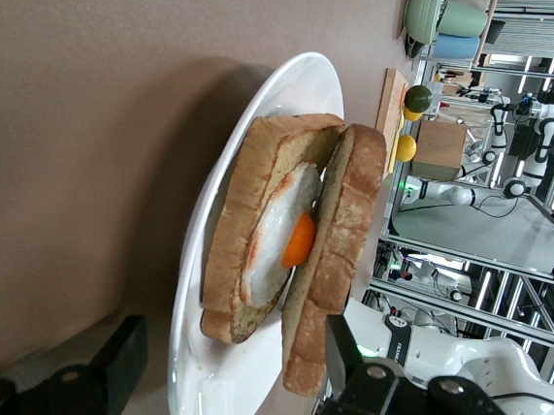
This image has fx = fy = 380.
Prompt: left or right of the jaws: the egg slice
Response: right

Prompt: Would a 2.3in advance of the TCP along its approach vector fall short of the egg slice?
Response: nope

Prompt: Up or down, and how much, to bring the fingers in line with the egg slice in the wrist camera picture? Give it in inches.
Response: 1.3in up

